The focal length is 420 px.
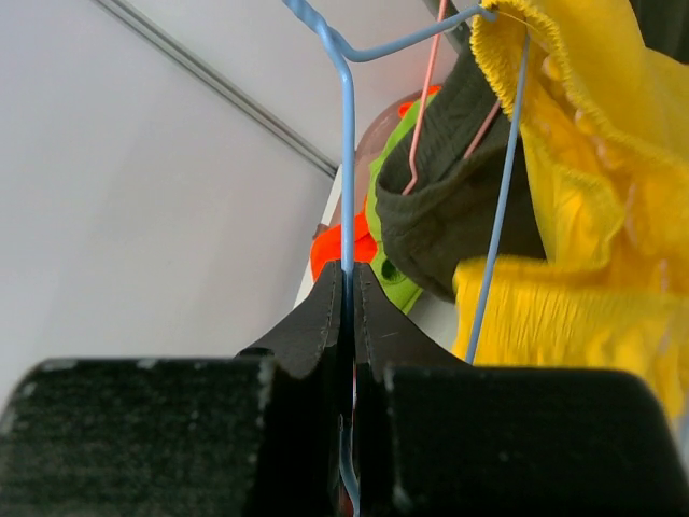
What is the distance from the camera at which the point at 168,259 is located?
31.78 inches

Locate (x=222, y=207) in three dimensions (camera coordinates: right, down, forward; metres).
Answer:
(-0.297, -0.070, 0.889)

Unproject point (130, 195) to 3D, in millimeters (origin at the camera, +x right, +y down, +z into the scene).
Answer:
(-432, -81, 770)

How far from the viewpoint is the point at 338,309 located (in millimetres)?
99

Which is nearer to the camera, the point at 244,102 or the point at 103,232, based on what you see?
the point at 103,232

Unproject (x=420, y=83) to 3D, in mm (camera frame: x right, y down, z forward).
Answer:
(104, -278, 755)

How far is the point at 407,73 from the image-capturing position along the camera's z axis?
2.434 ft

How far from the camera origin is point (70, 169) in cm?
70.9

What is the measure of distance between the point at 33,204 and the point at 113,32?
343mm

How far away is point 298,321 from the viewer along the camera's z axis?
9.3cm

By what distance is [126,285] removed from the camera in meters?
0.752

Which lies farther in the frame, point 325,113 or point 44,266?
point 325,113

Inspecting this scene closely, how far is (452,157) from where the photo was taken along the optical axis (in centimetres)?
36.6

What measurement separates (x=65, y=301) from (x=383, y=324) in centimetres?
79.2

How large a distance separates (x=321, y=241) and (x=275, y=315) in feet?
0.923

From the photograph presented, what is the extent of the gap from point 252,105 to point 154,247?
0.369m

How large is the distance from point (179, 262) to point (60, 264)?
198mm

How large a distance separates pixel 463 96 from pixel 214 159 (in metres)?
0.655

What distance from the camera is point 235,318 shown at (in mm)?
888

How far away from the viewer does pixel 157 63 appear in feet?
2.672
